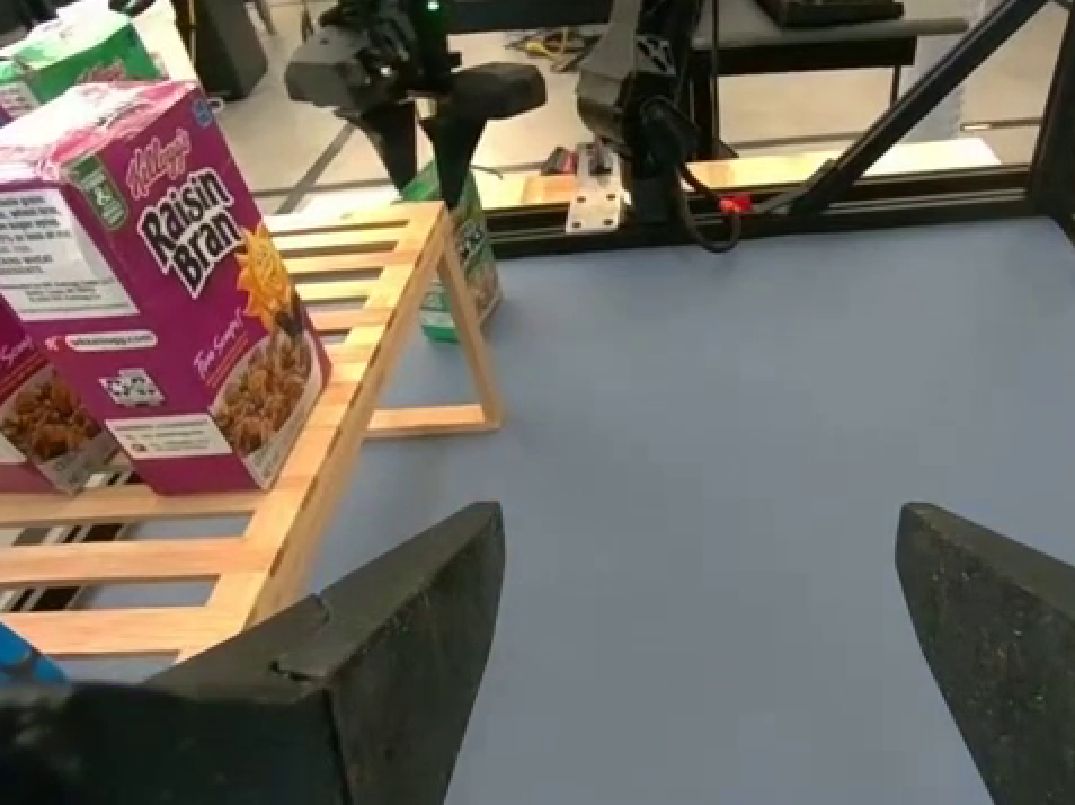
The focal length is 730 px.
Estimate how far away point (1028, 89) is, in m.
2.793
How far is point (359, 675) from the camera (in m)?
0.063
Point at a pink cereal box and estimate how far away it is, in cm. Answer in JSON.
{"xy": [3, 422], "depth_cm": 24.0}
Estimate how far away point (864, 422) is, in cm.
49.3
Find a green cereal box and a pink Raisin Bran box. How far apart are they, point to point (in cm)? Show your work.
Green cereal box: pixel (82, 50), depth: about 28.1 cm
Pink Raisin Bran box: pixel (98, 208), depth: about 18.9 cm
Gap across the image: about 11.4 cm
Depth gap = 28.1 - 18.9 = 9.2 cm
Distance = sqrt(gap across the image^2 + depth gap^2) = sqrt(11.4^2 + 9.2^2) = 14.6 cm
